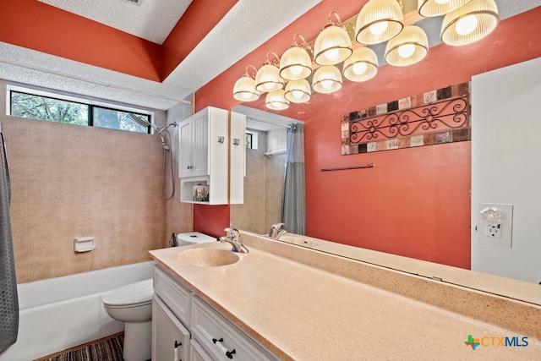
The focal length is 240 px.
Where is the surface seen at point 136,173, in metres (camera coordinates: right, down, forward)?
(-1.67, -0.08, 3.04)

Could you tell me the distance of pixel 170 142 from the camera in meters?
3.19

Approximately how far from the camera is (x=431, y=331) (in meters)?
0.71

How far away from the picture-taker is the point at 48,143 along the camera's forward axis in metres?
2.51

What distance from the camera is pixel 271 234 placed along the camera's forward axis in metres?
1.65

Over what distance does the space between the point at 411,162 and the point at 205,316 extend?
1.06 m

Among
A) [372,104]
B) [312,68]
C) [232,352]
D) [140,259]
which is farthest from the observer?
[140,259]

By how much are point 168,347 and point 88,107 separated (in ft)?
9.02

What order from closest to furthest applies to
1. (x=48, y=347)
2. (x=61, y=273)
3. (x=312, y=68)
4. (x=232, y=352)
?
(x=232, y=352) < (x=312, y=68) < (x=48, y=347) < (x=61, y=273)

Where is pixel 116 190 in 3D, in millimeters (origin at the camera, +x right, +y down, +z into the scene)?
(-1827, 120, 2896)

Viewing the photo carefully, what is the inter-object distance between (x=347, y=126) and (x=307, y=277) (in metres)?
0.76

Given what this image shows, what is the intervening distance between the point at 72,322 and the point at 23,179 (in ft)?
4.69

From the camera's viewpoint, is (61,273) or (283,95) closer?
(283,95)

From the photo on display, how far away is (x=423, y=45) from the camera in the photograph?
979 mm

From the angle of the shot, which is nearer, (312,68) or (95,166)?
(312,68)

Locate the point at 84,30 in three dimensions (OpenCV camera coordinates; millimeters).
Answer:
(-1535, -1232, 2014)

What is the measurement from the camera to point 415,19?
39.9 inches

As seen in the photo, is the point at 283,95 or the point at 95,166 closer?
the point at 283,95

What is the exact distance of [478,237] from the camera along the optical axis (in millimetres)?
825

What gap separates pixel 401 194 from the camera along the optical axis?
3.32ft

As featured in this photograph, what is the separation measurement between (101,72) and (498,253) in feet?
9.50

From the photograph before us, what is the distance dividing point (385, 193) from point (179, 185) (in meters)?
2.47

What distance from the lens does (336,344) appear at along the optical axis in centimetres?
65
